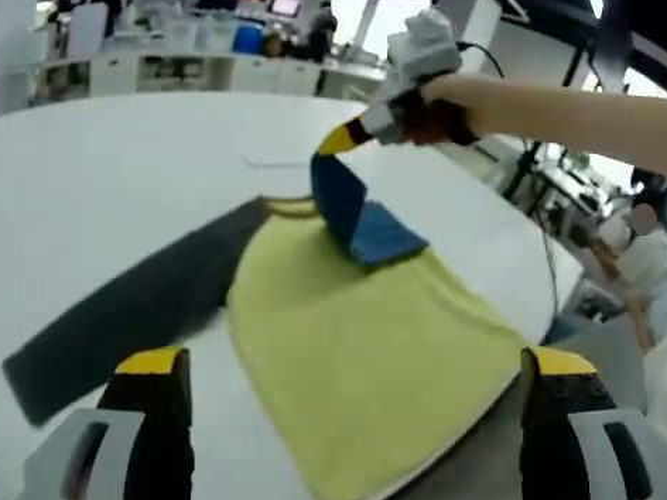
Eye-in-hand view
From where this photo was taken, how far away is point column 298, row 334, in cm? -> 31.9 cm
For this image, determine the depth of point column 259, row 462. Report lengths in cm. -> 20.3 cm
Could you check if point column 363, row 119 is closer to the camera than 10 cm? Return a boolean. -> False
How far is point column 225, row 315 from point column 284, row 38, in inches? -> 102.4 in
